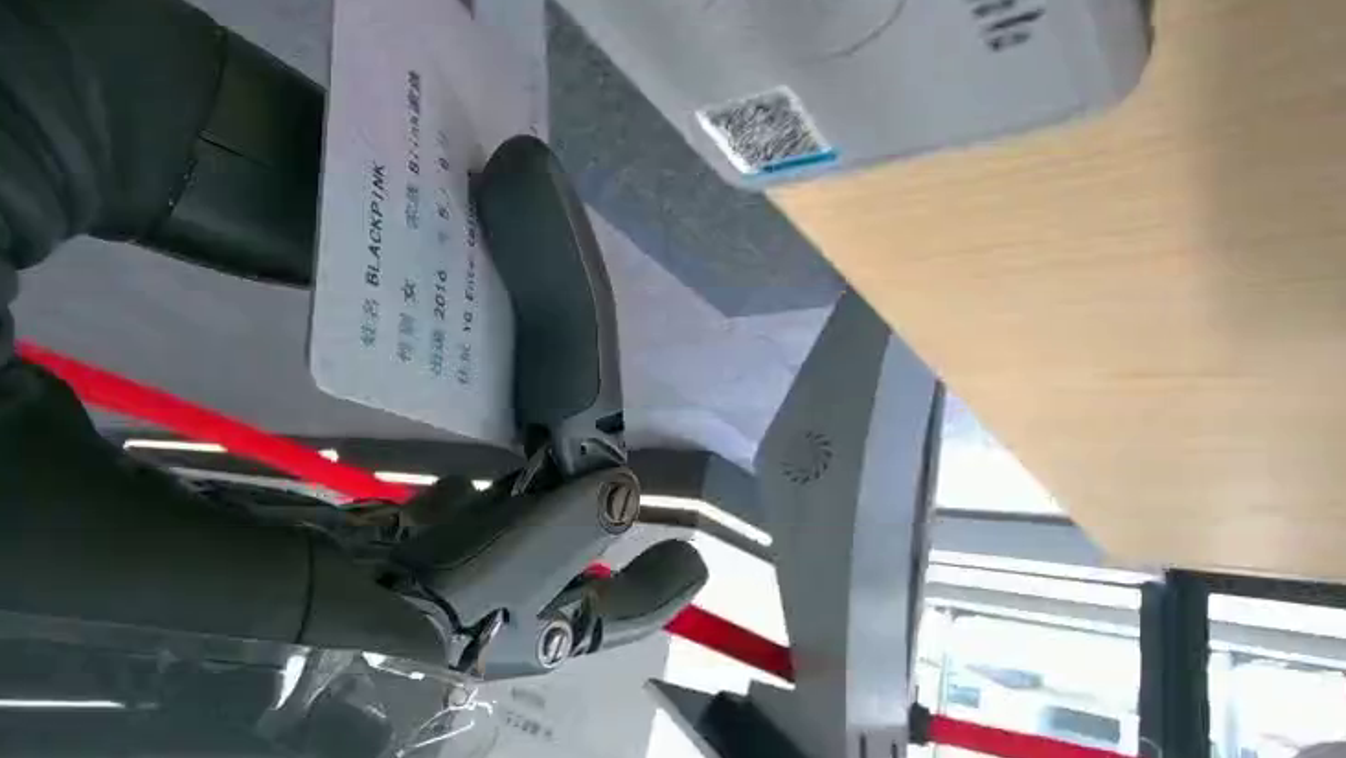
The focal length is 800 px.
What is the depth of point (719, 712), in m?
1.121
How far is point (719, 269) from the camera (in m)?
1.826
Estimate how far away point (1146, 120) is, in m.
0.176
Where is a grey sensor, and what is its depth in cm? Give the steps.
Pixel: (874, 19)
Endpoints: (605, 46), (1148, 46)
Apparent size = 1148 - 605 = 543 px
Real size ~ 9.3 cm
Depth = focal length * real size / apparent size = 800 * 9.3 / 543 = 13.7 cm
